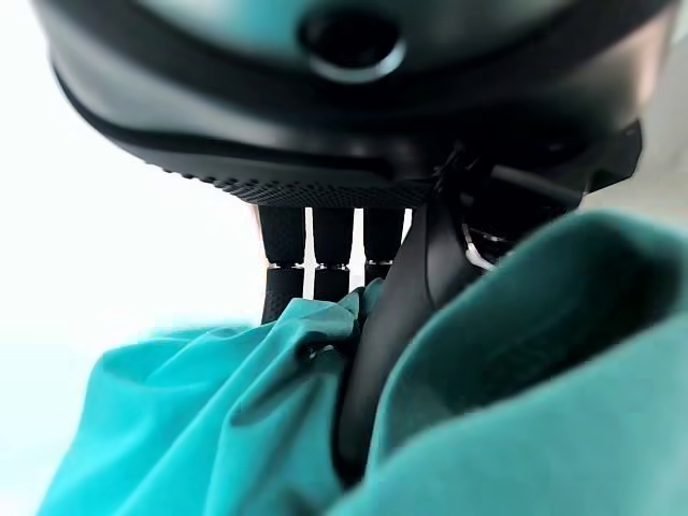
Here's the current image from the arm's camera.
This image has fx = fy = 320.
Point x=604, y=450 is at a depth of 4.2 centimetres.
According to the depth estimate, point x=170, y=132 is 6.3 centimetres from the camera.
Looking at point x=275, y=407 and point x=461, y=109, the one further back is point x=275, y=407.
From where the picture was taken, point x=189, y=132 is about 6.2 centimetres away.
